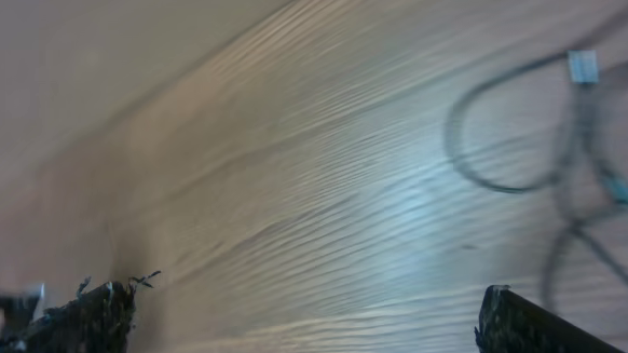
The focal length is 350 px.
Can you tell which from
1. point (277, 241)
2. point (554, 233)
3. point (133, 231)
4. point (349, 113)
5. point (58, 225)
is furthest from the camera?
point (58, 225)

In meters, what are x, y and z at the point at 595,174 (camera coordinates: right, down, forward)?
(0.242, -0.002, 0.300)

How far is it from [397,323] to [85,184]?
1.806 ft

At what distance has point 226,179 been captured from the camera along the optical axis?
1.534 feet

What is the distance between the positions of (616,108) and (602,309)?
0.558ft

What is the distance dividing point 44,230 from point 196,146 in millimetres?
394

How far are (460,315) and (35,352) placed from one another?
1.165 feet

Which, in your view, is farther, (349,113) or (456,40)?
(349,113)

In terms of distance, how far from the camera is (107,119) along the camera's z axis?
0.579 m

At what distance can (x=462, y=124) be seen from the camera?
34.6 cm

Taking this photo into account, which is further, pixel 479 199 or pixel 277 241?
pixel 277 241

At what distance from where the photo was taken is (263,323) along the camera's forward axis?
0.434 metres

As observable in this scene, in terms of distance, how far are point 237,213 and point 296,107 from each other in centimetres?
15.6

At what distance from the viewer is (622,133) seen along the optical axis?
293 millimetres

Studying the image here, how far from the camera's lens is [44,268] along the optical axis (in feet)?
2.090

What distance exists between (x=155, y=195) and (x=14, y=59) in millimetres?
235

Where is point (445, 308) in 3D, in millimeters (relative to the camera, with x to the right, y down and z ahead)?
(130, 130, 347)

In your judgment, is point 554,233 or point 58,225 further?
point 58,225

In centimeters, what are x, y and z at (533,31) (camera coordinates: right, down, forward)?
(20.4, -13.5, 32.2)

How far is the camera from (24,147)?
2.011ft

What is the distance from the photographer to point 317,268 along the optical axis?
40.6 cm

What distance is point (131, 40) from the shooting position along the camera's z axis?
16.77 inches

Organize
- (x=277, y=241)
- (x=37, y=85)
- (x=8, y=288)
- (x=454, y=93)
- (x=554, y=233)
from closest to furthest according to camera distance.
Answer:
(x=554, y=233) → (x=454, y=93) → (x=277, y=241) → (x=37, y=85) → (x=8, y=288)
